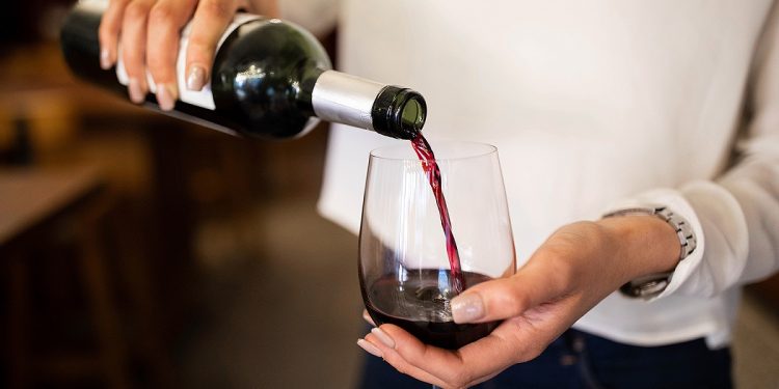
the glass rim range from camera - 67 centimeters.
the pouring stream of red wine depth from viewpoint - 59 centimeters.
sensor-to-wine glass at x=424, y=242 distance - 59 centimeters.
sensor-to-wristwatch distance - 66 centimeters.
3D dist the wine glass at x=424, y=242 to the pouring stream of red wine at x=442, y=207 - 2 centimeters.
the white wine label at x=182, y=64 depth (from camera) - 69 centimeters.
